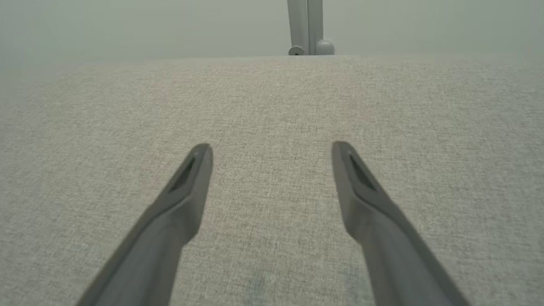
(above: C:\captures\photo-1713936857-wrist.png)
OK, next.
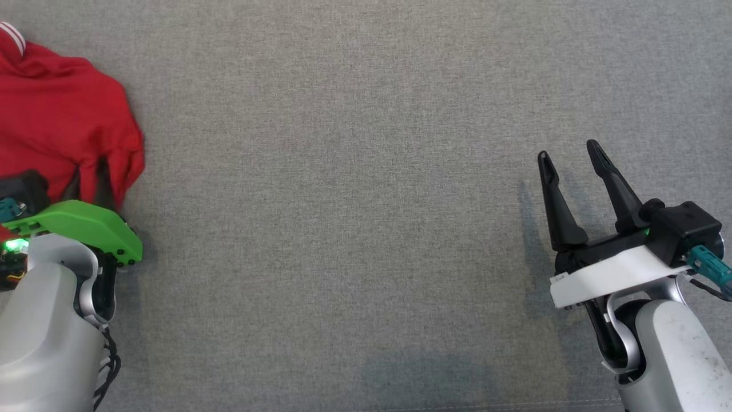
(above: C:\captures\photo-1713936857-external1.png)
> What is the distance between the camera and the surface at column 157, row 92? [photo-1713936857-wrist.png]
30.7 cm.
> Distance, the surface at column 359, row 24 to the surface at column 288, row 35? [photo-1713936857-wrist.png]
14.5 cm.
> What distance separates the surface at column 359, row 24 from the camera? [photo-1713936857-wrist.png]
59.5 cm.
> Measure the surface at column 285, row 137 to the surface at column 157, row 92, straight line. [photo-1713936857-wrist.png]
16.1 cm.
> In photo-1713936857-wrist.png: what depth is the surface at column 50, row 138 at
26.7 cm.
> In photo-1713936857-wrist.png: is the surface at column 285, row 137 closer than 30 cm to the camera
Yes.
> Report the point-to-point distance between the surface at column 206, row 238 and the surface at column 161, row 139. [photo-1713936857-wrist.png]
10.5 cm.
